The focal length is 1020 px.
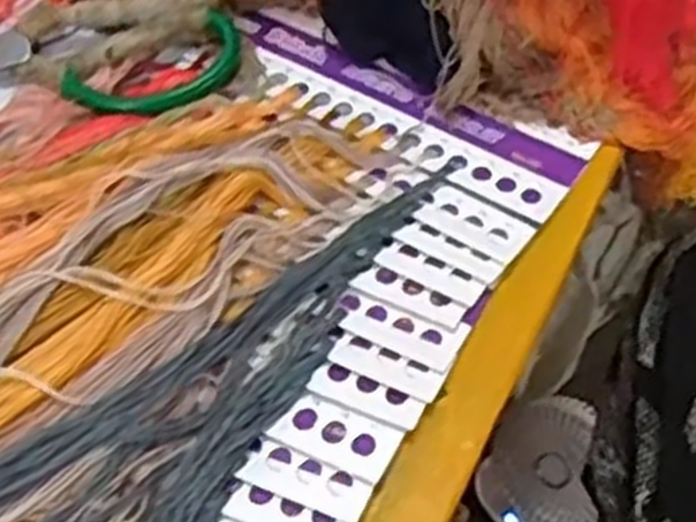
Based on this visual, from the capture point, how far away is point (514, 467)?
93.2 centimetres

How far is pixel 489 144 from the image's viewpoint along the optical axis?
0.510m

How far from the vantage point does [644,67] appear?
51.2 cm

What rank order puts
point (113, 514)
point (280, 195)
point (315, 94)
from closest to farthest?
point (113, 514)
point (280, 195)
point (315, 94)

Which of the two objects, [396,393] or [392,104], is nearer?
[396,393]

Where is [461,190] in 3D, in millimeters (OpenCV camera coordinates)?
(54, -34, 490)

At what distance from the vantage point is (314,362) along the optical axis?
430mm

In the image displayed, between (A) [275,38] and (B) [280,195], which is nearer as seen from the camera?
(B) [280,195]

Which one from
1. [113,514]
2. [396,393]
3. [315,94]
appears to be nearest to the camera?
[113,514]

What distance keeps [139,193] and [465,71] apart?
169mm

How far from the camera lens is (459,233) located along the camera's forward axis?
0.475m

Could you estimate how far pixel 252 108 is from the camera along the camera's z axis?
51.5 centimetres

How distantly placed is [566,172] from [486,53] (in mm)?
70

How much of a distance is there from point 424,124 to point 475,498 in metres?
0.560

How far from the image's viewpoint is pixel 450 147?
0.507 metres

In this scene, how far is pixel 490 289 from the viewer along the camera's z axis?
0.460 m

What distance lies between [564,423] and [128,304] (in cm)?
55.2

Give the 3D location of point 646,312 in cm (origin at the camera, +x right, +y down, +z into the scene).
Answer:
(17.5, 3.0, 59.7)

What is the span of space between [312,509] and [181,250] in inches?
5.09

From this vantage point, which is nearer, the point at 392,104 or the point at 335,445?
the point at 335,445

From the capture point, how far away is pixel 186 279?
44.7cm

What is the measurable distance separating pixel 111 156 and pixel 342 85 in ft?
0.415

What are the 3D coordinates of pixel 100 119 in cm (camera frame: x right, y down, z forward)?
(-12.1, -6.9, 49.9)
